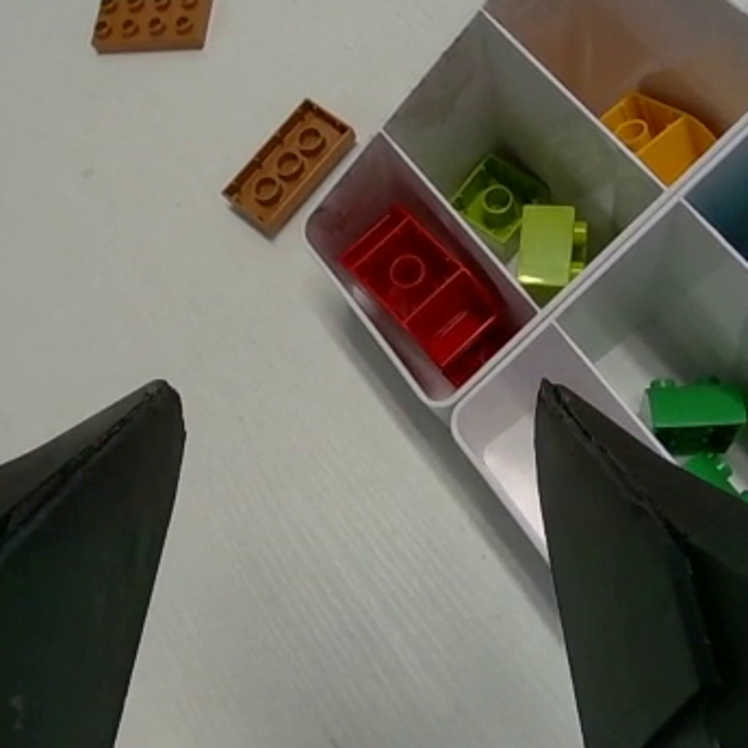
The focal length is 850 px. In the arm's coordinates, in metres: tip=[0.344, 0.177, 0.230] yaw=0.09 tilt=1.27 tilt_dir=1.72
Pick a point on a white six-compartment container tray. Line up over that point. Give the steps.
White six-compartment container tray: at (601, 16)
Spot straight below the gripper: (476, 540)
Error right in the picture ≈ 0.060 m
Error up in the picture ≈ 0.179 m
Picture right, in the arm's axes = (cos(yaw), sin(yaw)) = (cos(0.09), sin(0.09)) = (0.996, 0.090)
Picture up, in the arm's axes = (-sin(yaw), cos(yaw)) = (-0.090, 0.996)
Move = error right × picture right + error up × picture up = 0.060 × (0.996, 0.090) + 0.179 × (-0.090, 0.996) = (0.044, 0.184) m
Target = tip + move = (0.344, 0.177) + (0.044, 0.184) = (0.388, 0.361) m
Distance to move = √(0.044² + 0.184²) = 0.189 m
Lined up before the move (within 0.02 m)? 0.189 ≥ 0.02, so no
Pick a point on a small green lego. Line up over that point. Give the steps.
Small green lego: at (699, 417)
Spot straight below the gripper: (476, 540)
Error right in the picture ≈ 0.083 m
Error up in the picture ≈ 0.035 m
Picture right, in the arm's axes = (cos(yaw), sin(yaw)) = (cos(0.09), sin(0.09)) = (0.996, 0.090)
Picture up, in the arm's axes = (-sin(yaw), cos(yaw)) = (-0.090, 0.996)
Move = error right × picture right + error up × picture up = 0.083 × (0.996, 0.090) + 0.035 × (-0.090, 0.996) = (0.080, 0.042) m
Target = tip + move = (0.344, 0.177) + (0.080, 0.042) = (0.424, 0.219) m
Distance to move = √(0.080² + 0.042²) = 0.090 m
Lined up before the move (within 0.02 m)? 0.090 ≥ 0.02, so no
